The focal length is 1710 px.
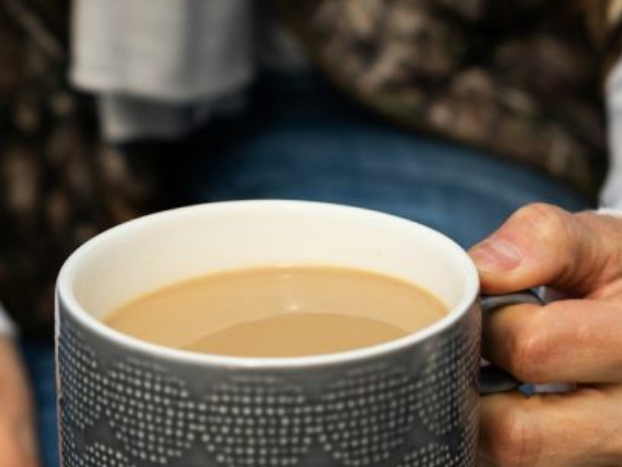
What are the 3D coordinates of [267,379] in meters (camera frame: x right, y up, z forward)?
(-0.01, -0.05, 0.56)

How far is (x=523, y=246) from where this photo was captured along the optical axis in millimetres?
647

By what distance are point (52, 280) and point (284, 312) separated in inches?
21.5

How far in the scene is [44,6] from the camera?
3.59 feet

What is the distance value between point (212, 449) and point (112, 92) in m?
0.54

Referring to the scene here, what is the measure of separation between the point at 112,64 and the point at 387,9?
175 millimetres

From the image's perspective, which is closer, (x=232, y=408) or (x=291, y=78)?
(x=232, y=408)

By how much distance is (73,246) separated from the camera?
3.83 feet

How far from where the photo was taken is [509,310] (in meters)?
0.65

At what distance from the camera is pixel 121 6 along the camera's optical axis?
3.45 feet

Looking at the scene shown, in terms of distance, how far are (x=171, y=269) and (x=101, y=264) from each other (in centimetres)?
4

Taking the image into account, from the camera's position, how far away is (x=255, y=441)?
57 cm

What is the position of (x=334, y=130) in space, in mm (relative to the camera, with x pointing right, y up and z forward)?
(15, 68, 1132)

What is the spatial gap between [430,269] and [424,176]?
434mm

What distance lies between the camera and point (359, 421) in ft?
1.89

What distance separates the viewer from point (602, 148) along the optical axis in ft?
3.54

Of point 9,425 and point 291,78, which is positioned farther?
point 291,78

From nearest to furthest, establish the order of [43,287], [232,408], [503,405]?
[232,408] < [503,405] < [43,287]

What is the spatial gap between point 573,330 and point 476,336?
0.05m

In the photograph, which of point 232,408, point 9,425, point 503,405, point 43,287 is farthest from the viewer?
point 43,287

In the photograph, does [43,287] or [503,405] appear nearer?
[503,405]

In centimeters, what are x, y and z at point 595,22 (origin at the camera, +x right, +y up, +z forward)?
(17, 13, 105)

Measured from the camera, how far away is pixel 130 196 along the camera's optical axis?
1.15 m
